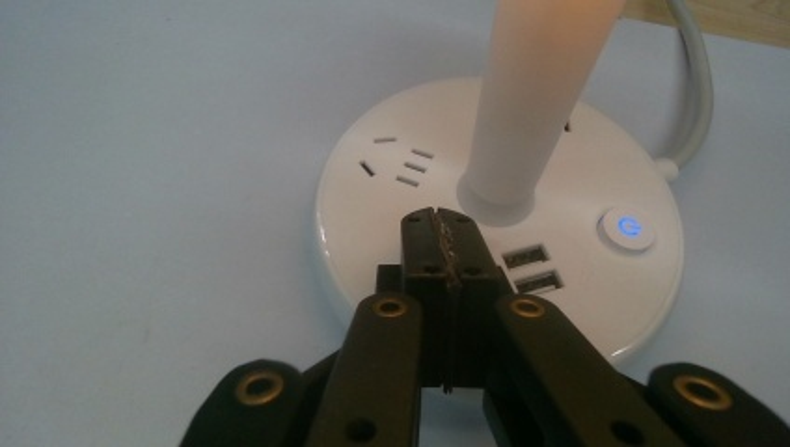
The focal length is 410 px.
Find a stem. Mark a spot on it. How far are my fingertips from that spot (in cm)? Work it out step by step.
Where the fingertips would meet: pixel (426, 254), depth: about 11.2 cm
Stem: pixel (531, 103), depth: about 8.4 cm
Forward = object depth - fingertip depth = 8.4 - 11.2 = -2.8 cm
Right of the fingertips: about 2.0 cm
Down from the fingertips: about -3.3 cm
Distance = sqrt(forward^2 + right^2 + down^2) = sqrt((-2.8)^2 + 2.0^2 + (-3.3)^2) = 4.8 cm
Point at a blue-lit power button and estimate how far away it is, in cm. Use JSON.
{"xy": [626, 228], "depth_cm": 12.0}
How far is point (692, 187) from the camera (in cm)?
16.7
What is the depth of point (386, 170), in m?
0.135
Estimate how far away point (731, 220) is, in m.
0.159
